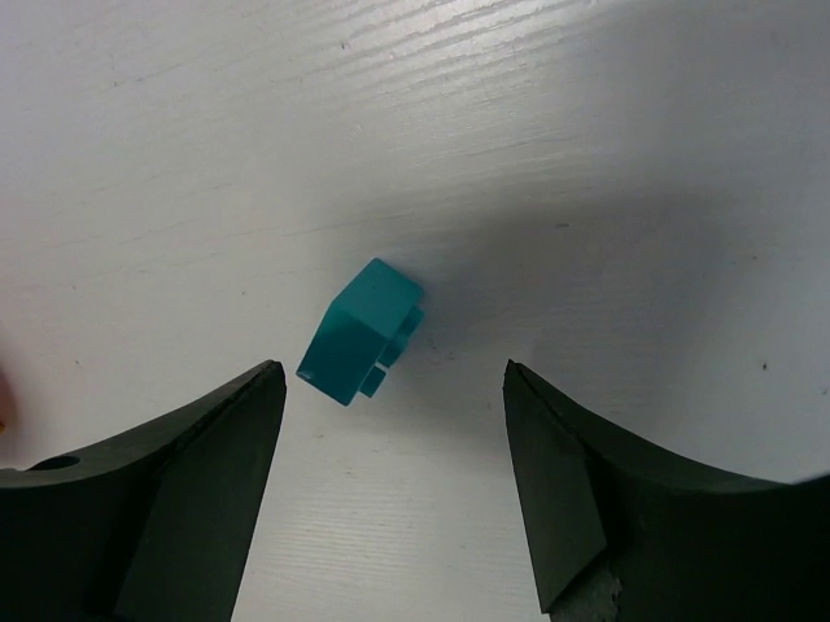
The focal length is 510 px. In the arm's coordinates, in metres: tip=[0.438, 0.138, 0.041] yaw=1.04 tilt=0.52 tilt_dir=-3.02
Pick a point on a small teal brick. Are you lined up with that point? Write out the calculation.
Small teal brick: pixel (370, 323)
Going straight down, the gripper lands at: (422, 334)
Gap right in the picture: about -0.004 m
Gap up in the picture: about 0.019 m
Picture right, in the arm's axes = (cos(yaw), sin(yaw)) = (cos(1.04), sin(1.04)) = (0.506, 0.862)
Picture up, in the arm's axes = (-sin(yaw), cos(yaw)) = (-0.862, 0.506)
Move = gap right * picture right + gap up * picture up = -0.004 * (0.506, 0.862) + 0.019 * (-0.862, 0.506) = (-0.018, 0.006) m
New position = tip + move = (0.438, 0.138) + (-0.018, 0.006) = (0.420, 0.144) m
Length of the move = sqrt((-0.018)^2 + 0.006^2) = 0.019 m
Lined up (within 0.02 m)? 0.019 < 0.02, so yes
